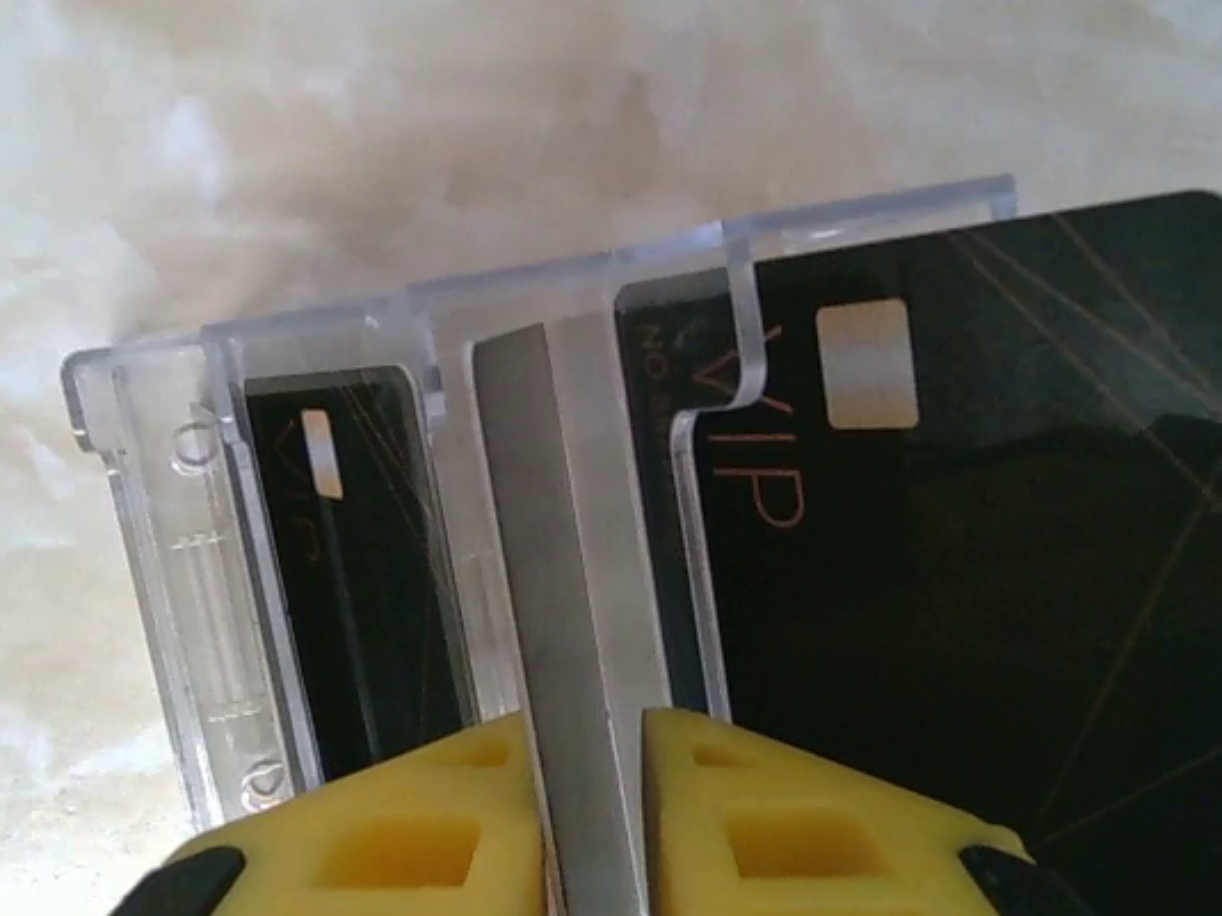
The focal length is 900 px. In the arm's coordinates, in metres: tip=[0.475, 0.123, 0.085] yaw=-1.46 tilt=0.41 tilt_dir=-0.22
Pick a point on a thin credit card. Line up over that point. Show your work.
Thin credit card: at (981, 499)
Where the gripper would land: (543, 578)
Error right in the picture ~ 0.026 m
Error up in the picture ~ 0.029 m
Picture right, in the arm's axes = (cos(yaw), sin(yaw)) = (cos(-1.46), sin(-1.46)) = (0.111, -0.994)
Picture up, in the arm's axes = (-sin(yaw), cos(yaw)) = (0.994, 0.111)
Move = error right * picture right + error up * picture up = 0.026 * (0.111, -0.994) + 0.029 * (0.994, 0.111) = (0.032, -0.023) m
Target = tip + move = (0.475, 0.123) + (0.032, -0.023) = (0.507, 0.100) m
Distance to move = sqrt(0.032**2 + (-0.023)**2) = 0.039 m
Lined up already (within 0.02 m)? 0.039 >= 0.02, so no
